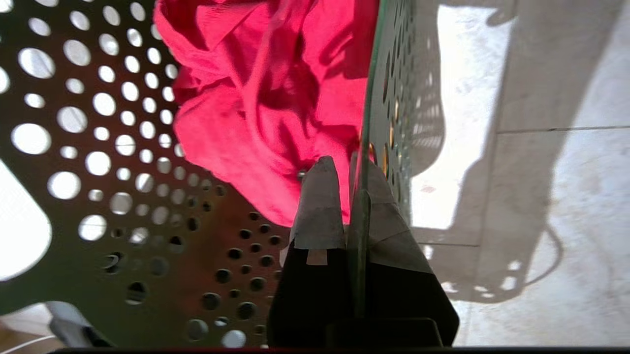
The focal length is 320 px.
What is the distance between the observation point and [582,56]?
0.335m

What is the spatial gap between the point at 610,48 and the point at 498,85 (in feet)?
0.341

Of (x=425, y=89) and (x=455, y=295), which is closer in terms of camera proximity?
(x=425, y=89)

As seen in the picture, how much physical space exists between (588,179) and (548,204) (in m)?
0.054

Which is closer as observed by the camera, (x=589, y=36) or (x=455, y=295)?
(x=589, y=36)

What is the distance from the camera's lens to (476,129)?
0.399 m

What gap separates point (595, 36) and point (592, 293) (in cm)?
38.3

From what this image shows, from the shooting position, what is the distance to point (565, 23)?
0.324 m

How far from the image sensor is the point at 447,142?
1.363 feet

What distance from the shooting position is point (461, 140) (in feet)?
1.345

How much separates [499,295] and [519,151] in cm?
25.9

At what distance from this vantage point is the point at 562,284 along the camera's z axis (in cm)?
48.4

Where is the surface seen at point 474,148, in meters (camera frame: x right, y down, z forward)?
(0.205, -0.037, 0.412)

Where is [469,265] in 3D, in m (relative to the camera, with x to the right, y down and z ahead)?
(0.243, 0.141, 0.502)

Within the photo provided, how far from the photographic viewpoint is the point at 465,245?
48.7 cm

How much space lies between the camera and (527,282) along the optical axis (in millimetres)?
496

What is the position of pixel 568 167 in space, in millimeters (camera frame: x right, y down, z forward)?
(317, -12, 397)

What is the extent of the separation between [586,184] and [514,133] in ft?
0.391

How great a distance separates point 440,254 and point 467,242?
1.83 inches

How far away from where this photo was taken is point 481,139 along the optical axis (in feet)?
1.328

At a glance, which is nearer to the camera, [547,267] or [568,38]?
[568,38]
